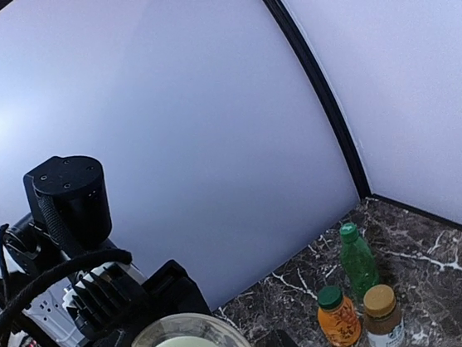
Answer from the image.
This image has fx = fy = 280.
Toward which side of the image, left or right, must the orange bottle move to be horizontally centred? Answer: left
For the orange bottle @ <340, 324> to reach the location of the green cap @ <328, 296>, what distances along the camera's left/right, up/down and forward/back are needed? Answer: left: 0.9 in; up: 1.8 in; forward: 0.4 in
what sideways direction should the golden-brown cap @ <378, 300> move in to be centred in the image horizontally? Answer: left
